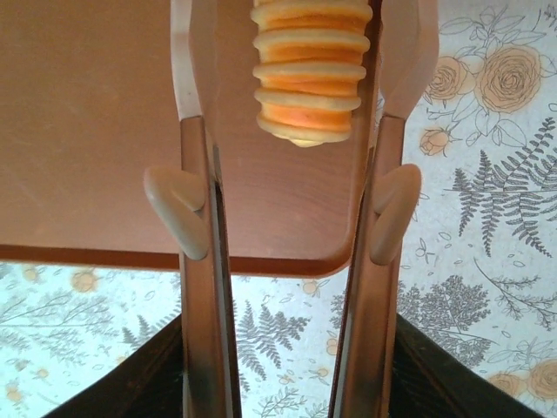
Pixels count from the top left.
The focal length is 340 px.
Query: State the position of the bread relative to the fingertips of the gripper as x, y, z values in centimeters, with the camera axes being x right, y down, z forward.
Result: 1.4, -12.0, 7.9
